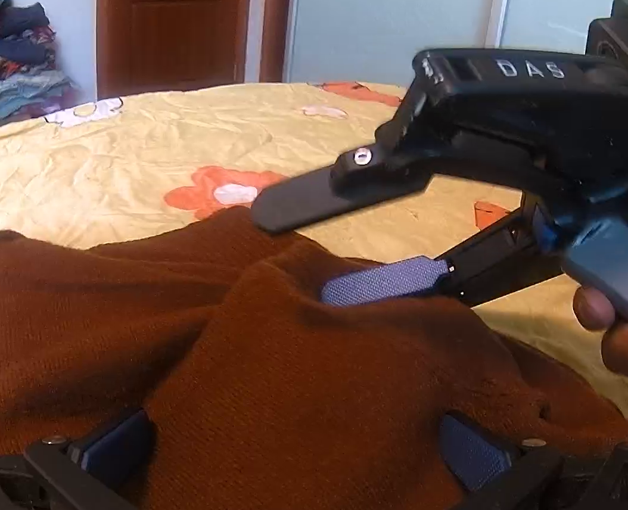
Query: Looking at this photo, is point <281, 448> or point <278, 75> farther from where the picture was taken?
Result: Point <278, 75>.
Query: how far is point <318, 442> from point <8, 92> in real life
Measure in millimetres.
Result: 1802 mm.
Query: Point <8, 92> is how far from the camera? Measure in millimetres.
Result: 1324 mm.
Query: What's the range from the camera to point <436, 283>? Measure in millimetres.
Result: 185 mm.
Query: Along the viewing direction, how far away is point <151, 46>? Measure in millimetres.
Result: 1971 mm.
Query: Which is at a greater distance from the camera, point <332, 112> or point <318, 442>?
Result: Point <332, 112>.
